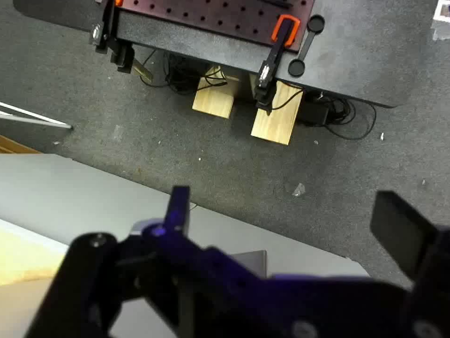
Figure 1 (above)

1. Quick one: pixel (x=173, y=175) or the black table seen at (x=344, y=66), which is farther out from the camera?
Pixel (x=173, y=175)
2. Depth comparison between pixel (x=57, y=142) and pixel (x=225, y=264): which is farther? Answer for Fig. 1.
Pixel (x=57, y=142)
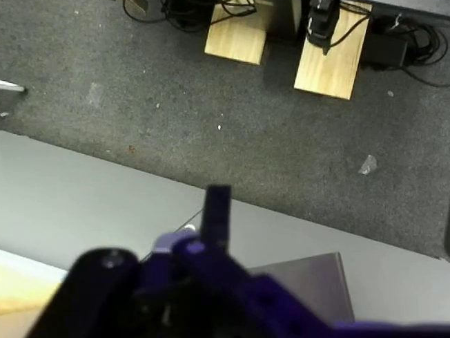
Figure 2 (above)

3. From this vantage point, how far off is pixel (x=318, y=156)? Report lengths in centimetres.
119.0 centimeters
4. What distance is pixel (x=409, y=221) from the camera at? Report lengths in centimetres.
116.8 centimeters
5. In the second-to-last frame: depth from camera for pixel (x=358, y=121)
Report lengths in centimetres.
117.5 centimeters
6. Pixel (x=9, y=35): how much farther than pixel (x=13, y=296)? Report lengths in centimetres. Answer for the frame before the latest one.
96.0 centimeters
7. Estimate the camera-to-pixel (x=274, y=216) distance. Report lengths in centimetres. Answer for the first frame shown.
120.7 centimeters
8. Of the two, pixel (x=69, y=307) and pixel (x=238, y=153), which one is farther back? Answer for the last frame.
Pixel (x=238, y=153)
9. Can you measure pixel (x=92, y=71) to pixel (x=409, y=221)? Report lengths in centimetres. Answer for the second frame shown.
84.5 centimeters
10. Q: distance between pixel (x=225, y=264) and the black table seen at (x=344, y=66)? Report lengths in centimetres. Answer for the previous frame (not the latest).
42.2 centimeters
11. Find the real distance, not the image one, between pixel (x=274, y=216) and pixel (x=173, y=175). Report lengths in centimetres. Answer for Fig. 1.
38.7 centimeters
